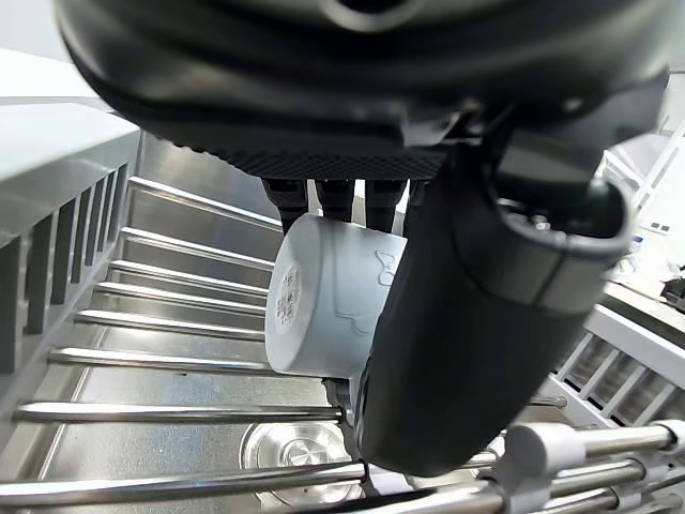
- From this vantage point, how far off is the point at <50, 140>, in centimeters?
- around 10.2 cm
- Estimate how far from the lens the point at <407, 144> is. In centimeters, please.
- around 5.0 cm
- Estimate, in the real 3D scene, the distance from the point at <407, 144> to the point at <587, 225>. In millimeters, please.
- around 30 mm
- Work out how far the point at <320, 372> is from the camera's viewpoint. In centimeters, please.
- around 10.3 cm
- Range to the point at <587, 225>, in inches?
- around 1.9 in
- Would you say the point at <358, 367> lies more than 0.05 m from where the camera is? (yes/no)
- yes
